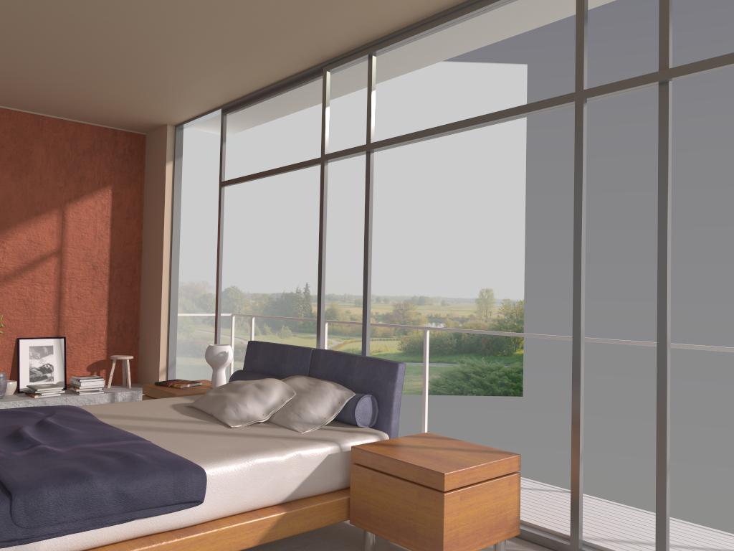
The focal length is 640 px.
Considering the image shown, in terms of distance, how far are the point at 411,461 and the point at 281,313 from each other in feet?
69.4

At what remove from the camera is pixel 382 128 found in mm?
24150

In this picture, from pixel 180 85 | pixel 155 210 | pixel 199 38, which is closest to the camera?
pixel 199 38

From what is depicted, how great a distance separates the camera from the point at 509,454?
3.10 metres

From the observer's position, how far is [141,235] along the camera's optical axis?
7.35 metres

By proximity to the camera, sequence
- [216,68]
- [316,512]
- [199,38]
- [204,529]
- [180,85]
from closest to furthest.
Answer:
[204,529] → [316,512] → [199,38] → [216,68] → [180,85]

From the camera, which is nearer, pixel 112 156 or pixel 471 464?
pixel 471 464

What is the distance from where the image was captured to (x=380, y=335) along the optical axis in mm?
23889

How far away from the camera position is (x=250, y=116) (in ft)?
21.7

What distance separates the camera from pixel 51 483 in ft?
7.82

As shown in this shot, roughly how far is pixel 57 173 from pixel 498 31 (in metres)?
4.86

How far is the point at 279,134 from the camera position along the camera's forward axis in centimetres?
2400

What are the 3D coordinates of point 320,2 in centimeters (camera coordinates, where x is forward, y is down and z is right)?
(400, -171, -30)

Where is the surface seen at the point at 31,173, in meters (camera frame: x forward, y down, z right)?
(6.59, -1.05, -3.48)

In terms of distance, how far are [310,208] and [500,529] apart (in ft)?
70.4

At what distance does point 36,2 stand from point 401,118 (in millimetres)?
20819

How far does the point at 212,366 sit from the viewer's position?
5049 mm

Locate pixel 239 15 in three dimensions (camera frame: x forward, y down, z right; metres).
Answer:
(4.21, -1.72, -0.84)

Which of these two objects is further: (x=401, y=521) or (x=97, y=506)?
(x=401, y=521)

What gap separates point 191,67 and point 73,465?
141 inches

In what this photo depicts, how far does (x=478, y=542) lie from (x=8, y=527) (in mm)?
1911

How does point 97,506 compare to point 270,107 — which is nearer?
point 97,506

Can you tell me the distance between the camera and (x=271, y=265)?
78.2 feet
